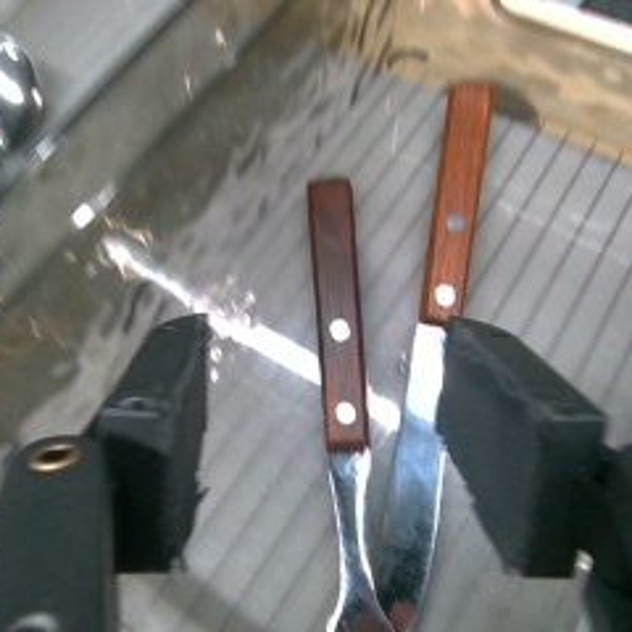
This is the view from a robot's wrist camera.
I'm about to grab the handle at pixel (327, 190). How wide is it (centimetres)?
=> 1.4 centimetres
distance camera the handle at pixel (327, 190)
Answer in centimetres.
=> 20.5 centimetres
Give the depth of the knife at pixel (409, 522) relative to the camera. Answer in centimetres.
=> 16.5 centimetres
